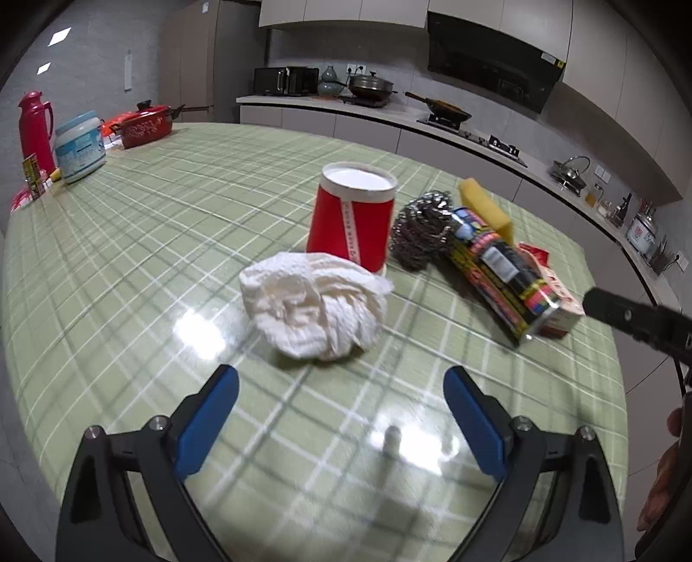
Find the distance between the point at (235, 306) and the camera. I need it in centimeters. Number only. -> 17.6
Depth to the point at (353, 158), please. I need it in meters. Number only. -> 0.410
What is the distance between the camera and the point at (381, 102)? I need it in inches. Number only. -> 56.9
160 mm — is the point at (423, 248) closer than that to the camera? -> no
